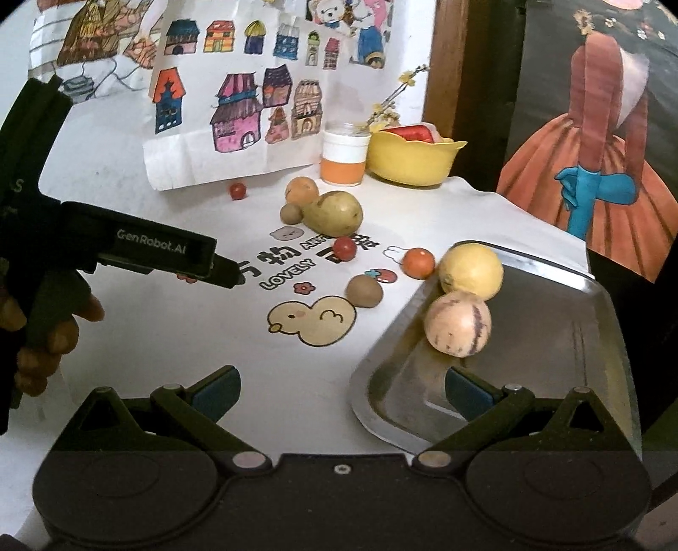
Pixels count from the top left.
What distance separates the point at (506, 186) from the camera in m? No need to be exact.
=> 0.79 m
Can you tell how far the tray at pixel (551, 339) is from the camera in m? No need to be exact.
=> 0.23 m
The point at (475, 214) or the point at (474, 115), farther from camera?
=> The point at (474, 115)
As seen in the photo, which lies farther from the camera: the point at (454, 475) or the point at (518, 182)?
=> The point at (518, 182)
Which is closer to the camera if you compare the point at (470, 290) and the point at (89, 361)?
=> The point at (89, 361)
